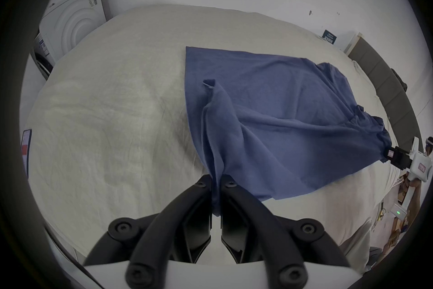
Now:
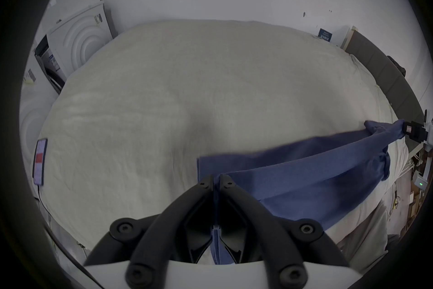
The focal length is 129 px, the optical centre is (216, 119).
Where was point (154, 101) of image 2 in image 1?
[129, 95]
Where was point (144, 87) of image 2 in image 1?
[122, 77]
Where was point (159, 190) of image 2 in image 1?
[126, 198]
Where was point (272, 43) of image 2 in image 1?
[272, 38]
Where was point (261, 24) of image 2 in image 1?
[264, 17]
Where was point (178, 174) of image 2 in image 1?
[146, 184]
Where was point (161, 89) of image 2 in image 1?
[139, 80]
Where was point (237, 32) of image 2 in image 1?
[235, 22]
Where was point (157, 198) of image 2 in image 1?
[125, 206]
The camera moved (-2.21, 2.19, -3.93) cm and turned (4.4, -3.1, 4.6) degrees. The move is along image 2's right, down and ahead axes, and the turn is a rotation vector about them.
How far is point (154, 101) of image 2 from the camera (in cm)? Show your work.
Match in image 1: (129, 95)
Lens distortion: too large to triangulate
Depth ≈ 25.6 cm
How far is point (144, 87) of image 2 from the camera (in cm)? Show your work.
Match in image 1: (122, 77)
Lens distortion: too large to triangulate
Depth ≈ 28.1 cm
